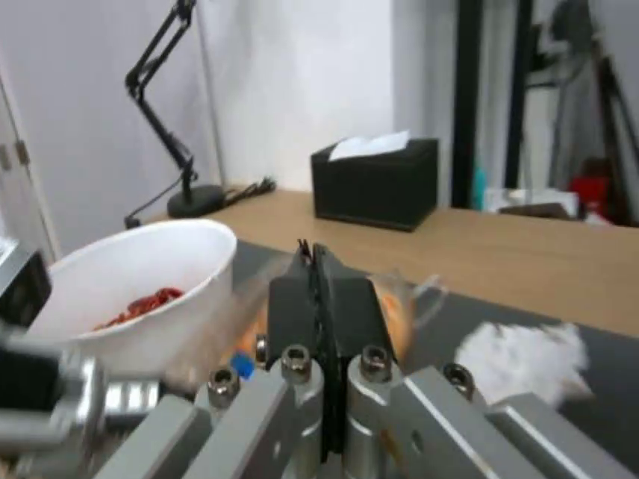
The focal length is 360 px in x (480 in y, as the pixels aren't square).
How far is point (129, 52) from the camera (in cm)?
97.2
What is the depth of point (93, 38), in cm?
92.6
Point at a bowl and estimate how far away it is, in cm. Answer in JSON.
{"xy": [182, 254], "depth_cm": 45.2}
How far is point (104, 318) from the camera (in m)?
0.45
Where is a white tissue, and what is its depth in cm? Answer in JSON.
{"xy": [356, 146], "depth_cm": 65.4}
